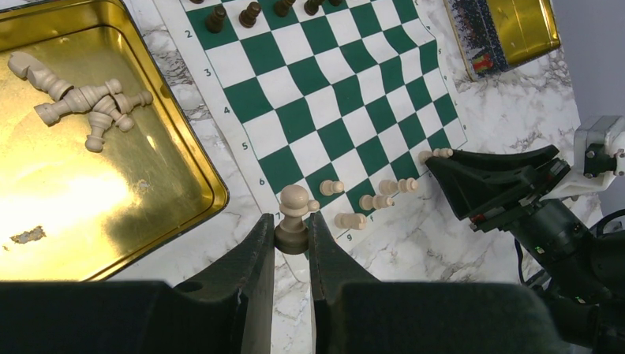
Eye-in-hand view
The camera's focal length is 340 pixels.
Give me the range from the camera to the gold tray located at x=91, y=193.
Approximately 25.4 centimetres.
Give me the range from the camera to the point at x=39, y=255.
Approximately 23.6 centimetres.
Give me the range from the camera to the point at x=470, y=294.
Approximately 3.4 centimetres.
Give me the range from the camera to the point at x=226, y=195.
Approximately 25.3 centimetres.
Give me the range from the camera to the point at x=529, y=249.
Approximately 34.8 centimetres.
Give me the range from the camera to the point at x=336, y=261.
Approximately 9.1 centimetres.
